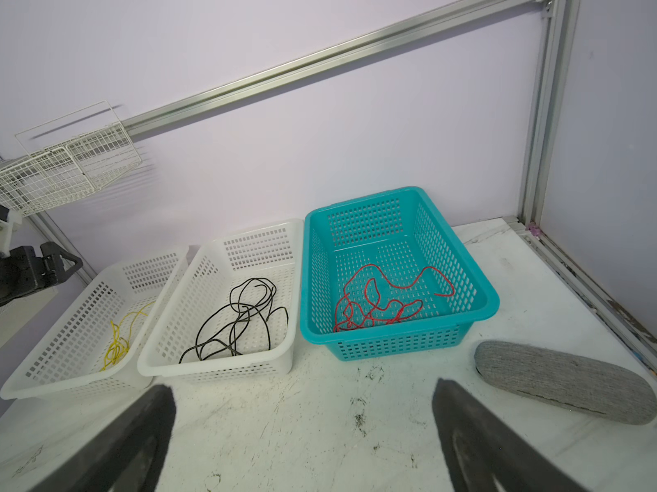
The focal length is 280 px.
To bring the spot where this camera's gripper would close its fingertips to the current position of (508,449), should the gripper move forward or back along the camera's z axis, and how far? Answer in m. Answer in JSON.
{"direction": "back", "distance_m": 0.026}

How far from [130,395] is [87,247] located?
1.606 feet

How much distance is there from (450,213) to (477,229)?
67 mm

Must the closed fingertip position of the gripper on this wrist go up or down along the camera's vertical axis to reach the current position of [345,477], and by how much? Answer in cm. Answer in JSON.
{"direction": "down", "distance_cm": 21.7}

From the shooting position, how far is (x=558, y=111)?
0.533 metres

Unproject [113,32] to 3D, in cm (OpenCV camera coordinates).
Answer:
(-39.6, -36.9, 46.0)

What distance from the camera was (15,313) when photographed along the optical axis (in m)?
0.491

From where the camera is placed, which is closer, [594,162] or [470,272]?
[470,272]

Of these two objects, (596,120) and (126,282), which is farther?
(126,282)

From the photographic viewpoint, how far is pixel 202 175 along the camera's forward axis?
2.032 ft

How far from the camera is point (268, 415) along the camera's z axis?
1.384 ft

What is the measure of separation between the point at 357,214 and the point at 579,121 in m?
0.400

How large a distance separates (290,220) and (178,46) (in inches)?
15.14

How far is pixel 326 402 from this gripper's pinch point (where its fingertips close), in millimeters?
368

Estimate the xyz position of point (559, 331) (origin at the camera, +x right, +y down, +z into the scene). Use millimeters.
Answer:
(329, 115, 440)

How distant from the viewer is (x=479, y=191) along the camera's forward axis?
651 mm

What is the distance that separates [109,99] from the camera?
0.520 meters

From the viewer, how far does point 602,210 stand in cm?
49.7

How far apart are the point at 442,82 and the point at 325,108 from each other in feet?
0.712

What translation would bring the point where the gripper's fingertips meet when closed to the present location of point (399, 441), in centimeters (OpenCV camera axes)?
(9.8, 18.4, 27.3)

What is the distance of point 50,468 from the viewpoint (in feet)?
1.381

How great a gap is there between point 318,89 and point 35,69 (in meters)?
0.570

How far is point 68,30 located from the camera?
455 millimetres

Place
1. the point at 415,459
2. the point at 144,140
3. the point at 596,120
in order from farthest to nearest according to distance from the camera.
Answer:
the point at 144,140
the point at 596,120
the point at 415,459

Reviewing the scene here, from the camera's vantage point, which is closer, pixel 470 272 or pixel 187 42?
pixel 470 272

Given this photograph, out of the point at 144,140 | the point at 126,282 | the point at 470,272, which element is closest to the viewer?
the point at 470,272

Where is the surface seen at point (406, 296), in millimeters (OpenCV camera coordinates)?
(142, 87, 539)
